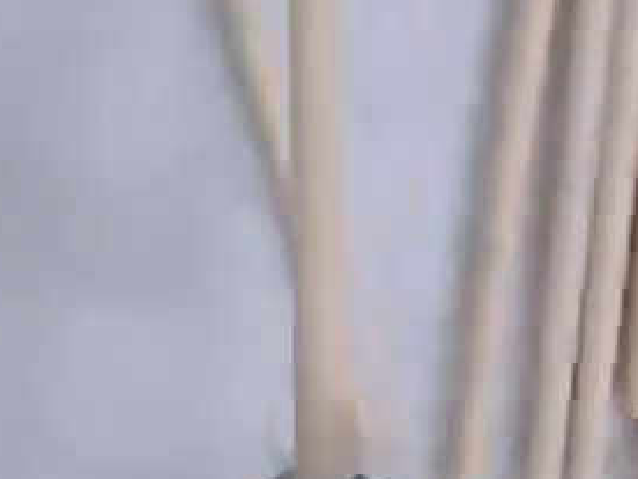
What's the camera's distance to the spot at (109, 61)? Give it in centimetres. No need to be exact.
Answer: roughly 15 cm
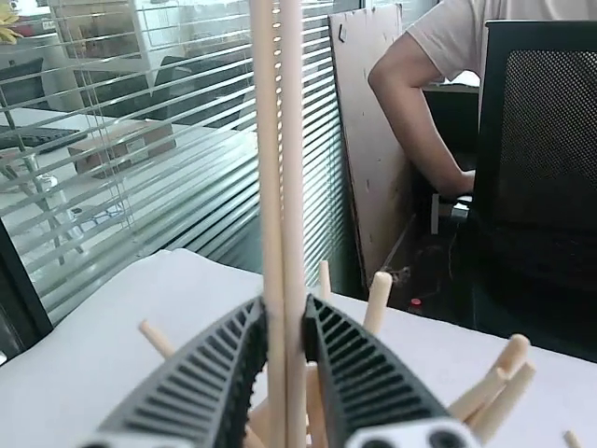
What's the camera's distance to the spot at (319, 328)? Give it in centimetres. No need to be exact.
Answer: roughly 11 cm
